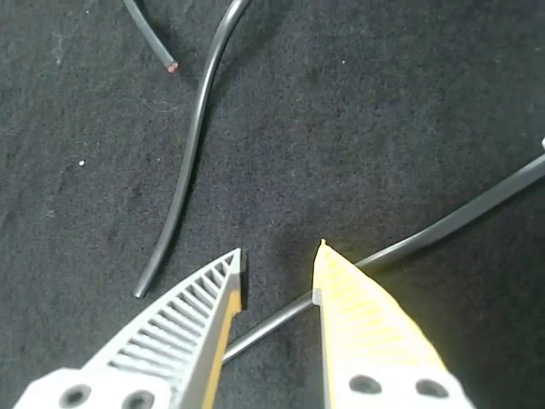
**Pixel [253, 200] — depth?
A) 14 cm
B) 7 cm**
A

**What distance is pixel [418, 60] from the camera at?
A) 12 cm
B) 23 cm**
A

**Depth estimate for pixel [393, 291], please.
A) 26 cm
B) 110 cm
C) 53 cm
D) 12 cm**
D

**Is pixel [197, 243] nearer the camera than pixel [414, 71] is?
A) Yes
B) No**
B

